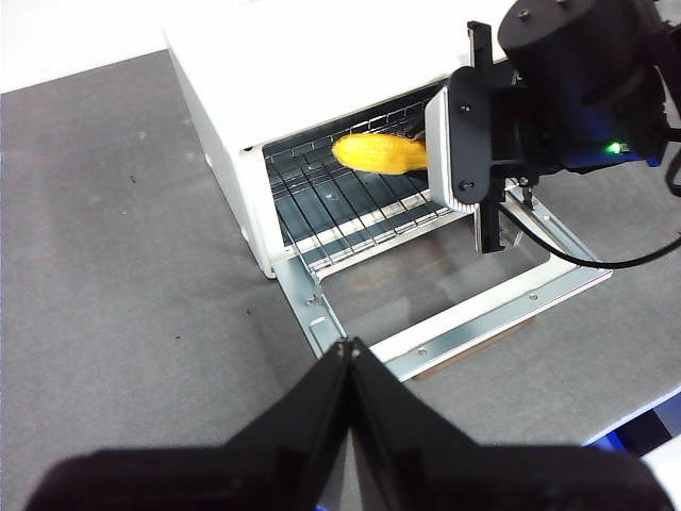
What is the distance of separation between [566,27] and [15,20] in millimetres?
728

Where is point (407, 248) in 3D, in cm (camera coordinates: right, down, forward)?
(6.5, -0.9, 53.8)

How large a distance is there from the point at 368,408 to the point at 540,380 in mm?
402

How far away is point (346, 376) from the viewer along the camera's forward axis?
107mm

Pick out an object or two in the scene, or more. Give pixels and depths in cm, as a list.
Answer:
- lowered door (468,289): 50.3 cm
- corn (378,154): 36.2 cm
- rack (351,203): 50.6 cm
- table (118,245): 55.0 cm

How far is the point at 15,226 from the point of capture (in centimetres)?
57.2

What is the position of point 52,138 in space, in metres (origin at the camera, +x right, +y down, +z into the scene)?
(-0.402, -0.159, 0.660)

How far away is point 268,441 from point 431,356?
1.146ft

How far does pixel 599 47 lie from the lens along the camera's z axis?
0.764 feet

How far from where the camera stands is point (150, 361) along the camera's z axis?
1.537ft

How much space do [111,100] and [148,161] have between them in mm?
153

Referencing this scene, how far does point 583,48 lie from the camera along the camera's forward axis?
0.767 feet

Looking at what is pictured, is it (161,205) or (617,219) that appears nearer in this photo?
(617,219)

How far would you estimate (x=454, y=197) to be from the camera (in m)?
0.28

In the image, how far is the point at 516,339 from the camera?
46.9cm

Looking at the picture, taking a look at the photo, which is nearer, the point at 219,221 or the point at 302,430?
the point at 302,430

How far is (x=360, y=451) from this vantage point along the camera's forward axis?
104 millimetres

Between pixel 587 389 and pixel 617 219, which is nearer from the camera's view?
pixel 587 389
